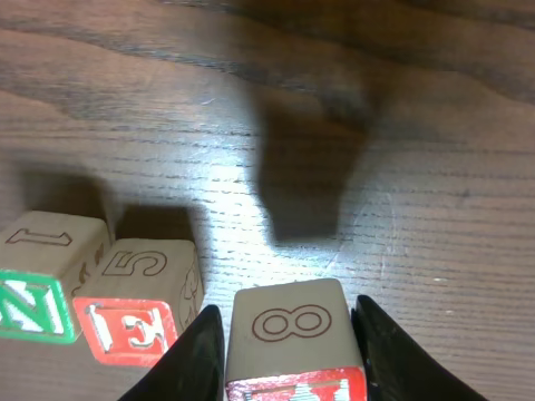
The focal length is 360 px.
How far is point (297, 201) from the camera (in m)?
0.120
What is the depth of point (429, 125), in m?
0.105
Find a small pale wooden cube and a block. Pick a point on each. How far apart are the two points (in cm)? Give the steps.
Small pale wooden cube: pixel (139, 301), depth ≈ 10.7 cm
Block: pixel (293, 350), depth ≈ 8.1 cm
Difference across the image ≈ 4.5 cm
Depth difference = 10.7 − 8.1 = 2.6 cm
Total distance = √(difference across the image² + depth difference²) = √(4.5² + 2.6²) = 5.2 cm
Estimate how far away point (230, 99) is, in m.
0.105
